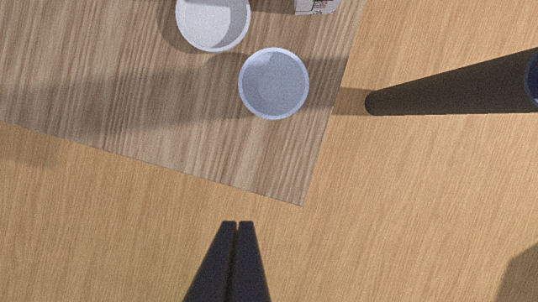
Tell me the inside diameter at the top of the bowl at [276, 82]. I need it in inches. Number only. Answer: 3
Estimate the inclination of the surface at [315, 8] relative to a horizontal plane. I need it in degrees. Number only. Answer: 90
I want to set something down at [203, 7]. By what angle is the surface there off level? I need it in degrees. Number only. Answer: 0
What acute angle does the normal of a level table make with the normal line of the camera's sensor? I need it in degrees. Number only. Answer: 6
